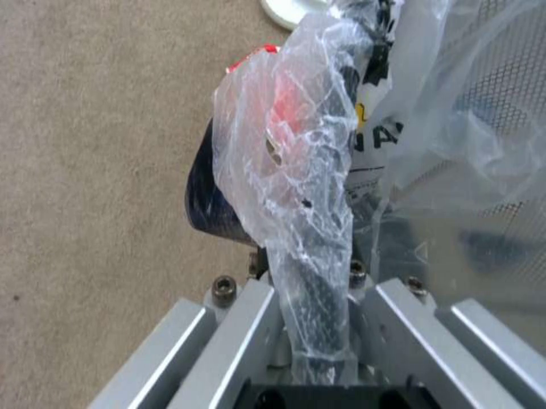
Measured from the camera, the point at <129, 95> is 432mm away.
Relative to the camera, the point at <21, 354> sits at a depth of 329mm.
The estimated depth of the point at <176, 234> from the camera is 394mm.
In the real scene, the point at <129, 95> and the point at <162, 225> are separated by 170mm, point to point.
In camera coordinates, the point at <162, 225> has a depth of 394mm.
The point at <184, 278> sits 383mm from the camera.
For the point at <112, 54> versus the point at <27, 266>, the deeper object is the point at <112, 54>.
